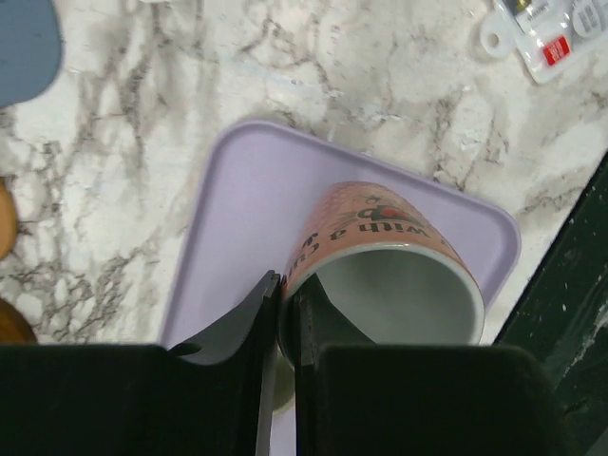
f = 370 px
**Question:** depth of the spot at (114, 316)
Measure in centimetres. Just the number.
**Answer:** 29.4

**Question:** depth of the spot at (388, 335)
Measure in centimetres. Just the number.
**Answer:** 16.4

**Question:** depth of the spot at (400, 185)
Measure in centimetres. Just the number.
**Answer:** 25.1

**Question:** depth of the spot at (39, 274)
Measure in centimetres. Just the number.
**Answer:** 28.3

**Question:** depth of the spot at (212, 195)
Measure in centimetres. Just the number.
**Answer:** 25.6

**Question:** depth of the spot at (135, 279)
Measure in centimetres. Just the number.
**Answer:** 28.3

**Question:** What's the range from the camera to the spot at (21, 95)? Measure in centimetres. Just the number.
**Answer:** 23.9

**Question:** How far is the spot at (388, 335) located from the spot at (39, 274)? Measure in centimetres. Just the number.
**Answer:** 26.9

